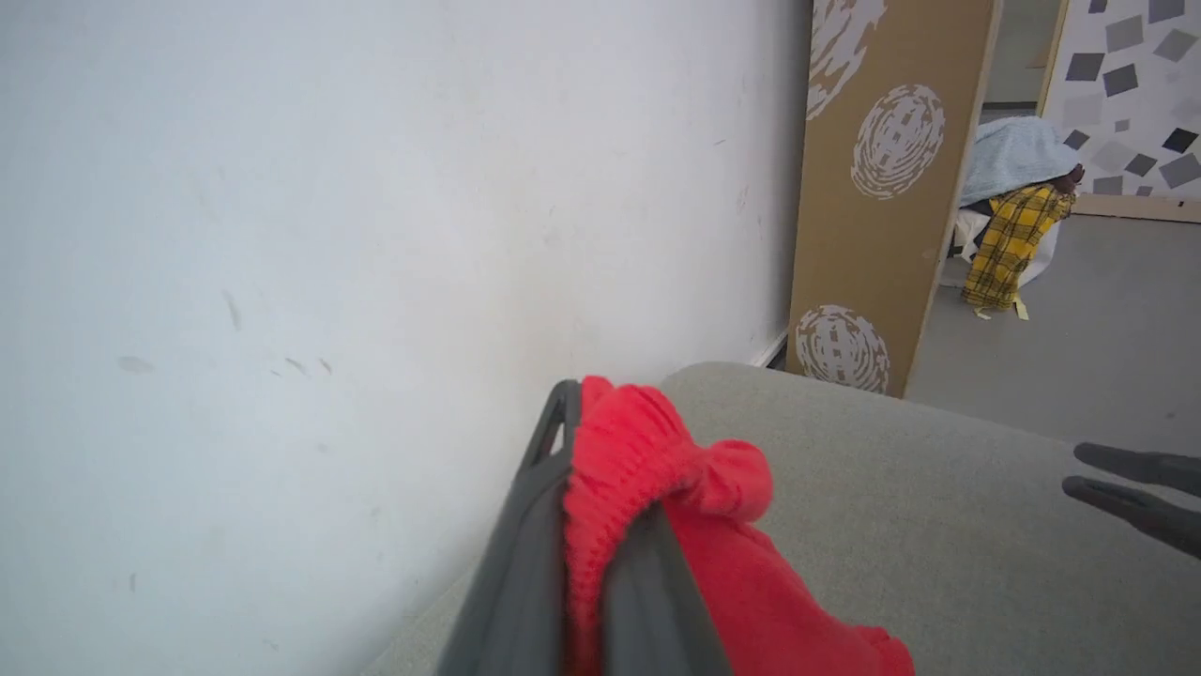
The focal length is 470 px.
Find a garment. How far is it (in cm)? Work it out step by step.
Pixel: (1032, 207)
Edge pixels: (969, 302), (1044, 183)
Size in pixels = sqrt((1044 - 969)^2 + (302 - 183)^2) = 141 px
Actual size: about 28.8 cm
Depth = focal length * actual size / size in pixels = 470 * 28.8 / 141 = 96.0 cm
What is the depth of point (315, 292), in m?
0.345
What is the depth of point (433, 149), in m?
0.383
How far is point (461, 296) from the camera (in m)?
0.435
